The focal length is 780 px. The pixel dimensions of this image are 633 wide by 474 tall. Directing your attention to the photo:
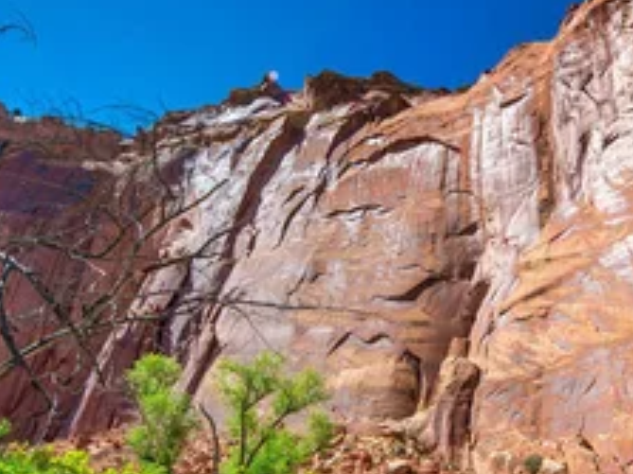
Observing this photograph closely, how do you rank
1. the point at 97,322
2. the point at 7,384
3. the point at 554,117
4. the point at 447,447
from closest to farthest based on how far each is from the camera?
the point at 97,322 < the point at 447,447 < the point at 554,117 < the point at 7,384

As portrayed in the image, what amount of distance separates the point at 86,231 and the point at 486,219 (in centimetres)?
2132

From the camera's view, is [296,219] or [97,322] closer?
[97,322]

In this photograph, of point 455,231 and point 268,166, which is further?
point 268,166

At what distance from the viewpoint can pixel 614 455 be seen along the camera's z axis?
14.7 meters

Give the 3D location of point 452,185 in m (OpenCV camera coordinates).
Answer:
(4.61, -1.70, 25.41)

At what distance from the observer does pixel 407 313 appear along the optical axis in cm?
2267

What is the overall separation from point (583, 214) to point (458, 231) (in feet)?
18.7

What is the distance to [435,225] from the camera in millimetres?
24556

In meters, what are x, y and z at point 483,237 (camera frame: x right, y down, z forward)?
(5.26, 0.00, 23.59)

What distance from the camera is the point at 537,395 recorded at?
1730 cm

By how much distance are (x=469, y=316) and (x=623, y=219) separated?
6.14 metres

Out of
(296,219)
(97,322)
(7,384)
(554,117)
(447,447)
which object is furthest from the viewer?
(7,384)

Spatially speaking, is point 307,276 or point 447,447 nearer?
point 447,447

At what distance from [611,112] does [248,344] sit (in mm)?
13447

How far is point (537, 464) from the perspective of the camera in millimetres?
16031

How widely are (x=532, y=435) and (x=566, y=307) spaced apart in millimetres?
3054

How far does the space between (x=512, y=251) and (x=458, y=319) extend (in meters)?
2.51

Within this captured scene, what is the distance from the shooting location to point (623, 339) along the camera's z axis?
15808 mm

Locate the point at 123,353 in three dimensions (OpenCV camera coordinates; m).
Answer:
(-6.96, 4.35, 31.17)

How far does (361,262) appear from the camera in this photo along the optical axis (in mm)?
24876

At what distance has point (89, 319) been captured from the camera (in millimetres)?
2690

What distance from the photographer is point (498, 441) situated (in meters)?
17.4
